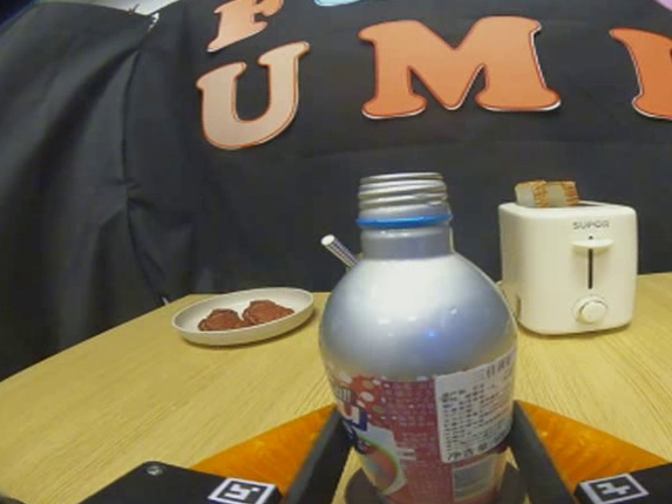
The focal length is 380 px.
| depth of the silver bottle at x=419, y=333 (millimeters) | 103 |
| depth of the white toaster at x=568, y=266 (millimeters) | 354 |
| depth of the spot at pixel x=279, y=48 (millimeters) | 855 |
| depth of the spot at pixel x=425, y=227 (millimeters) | 112 |
